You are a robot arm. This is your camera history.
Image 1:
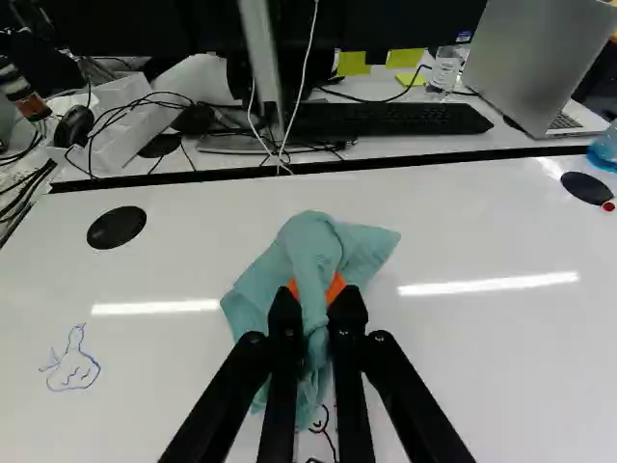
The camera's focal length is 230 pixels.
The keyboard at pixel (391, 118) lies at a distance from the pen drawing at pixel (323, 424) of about fifty-four centimetres.
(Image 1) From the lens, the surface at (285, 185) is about forty-two centimetres away.
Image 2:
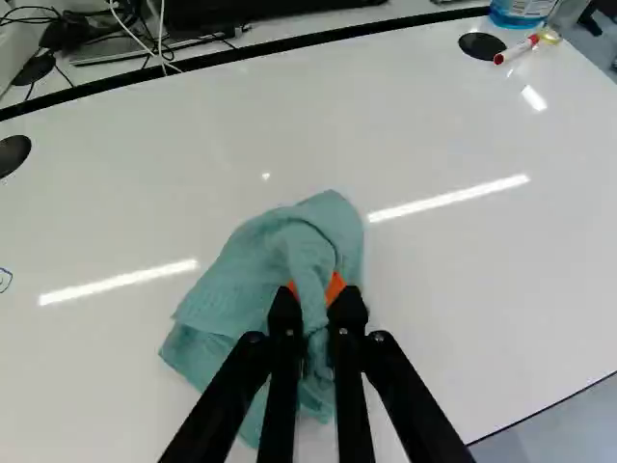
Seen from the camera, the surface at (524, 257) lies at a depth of twenty-six centimetres.
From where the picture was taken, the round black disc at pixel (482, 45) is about forty-one centimetres away.
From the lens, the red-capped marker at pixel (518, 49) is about thirty-nine centimetres away.
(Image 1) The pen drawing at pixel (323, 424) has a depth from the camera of twenty-two centimetres.
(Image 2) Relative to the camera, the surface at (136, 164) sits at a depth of thirty-two centimetres.
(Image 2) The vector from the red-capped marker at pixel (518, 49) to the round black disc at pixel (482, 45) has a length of six centimetres.
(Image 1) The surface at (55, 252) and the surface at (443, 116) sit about seventy-six centimetres from each other.
